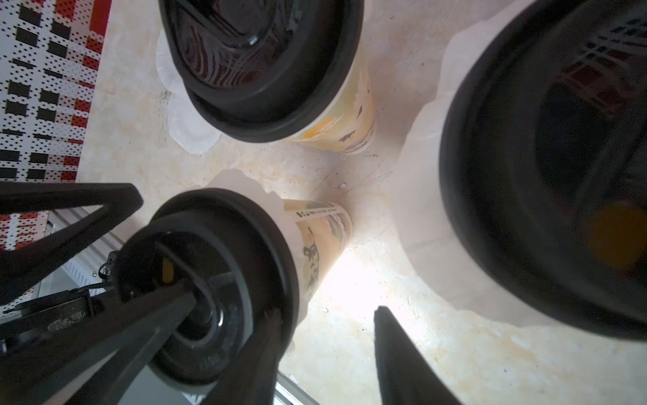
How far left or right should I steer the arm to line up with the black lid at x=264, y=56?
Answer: 24 millimetres to the left
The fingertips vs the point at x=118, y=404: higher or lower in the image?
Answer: higher
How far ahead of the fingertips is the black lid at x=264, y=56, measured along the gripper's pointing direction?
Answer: about 33 millimetres
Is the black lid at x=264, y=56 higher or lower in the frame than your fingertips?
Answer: higher
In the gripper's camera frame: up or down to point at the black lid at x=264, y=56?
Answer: up
